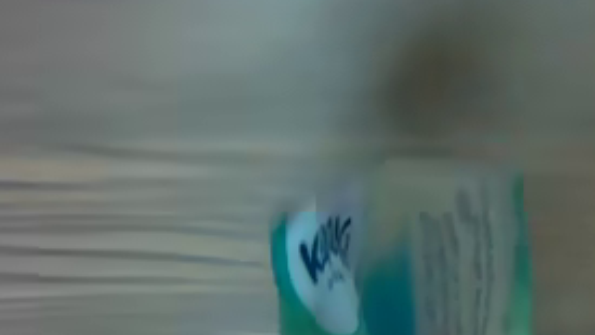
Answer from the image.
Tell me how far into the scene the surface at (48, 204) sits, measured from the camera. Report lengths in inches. I'd say 9.8 inches.
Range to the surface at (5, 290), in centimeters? The depth is 26.0 centimeters.
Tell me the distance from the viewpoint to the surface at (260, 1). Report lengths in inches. Estimated at 8.7 inches.
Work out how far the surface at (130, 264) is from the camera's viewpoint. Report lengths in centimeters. Approximately 25.0 centimeters.
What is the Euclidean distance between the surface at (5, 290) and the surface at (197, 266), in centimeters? Somewhere around 6.6 centimeters.
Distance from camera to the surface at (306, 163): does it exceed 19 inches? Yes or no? No.
